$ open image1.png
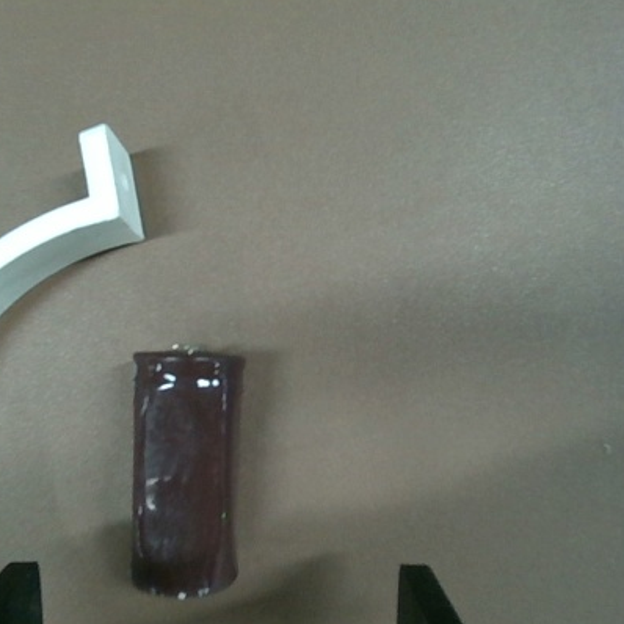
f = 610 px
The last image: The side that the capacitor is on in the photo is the left.
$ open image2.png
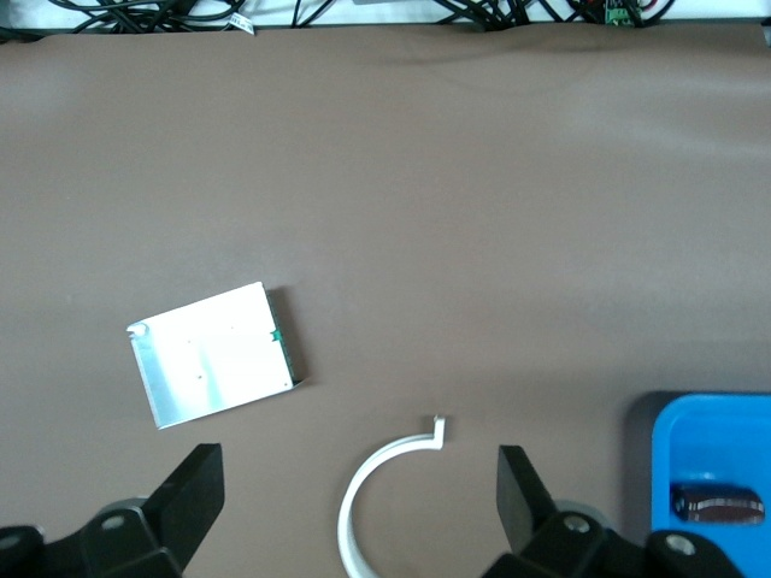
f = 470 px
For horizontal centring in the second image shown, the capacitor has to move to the left.
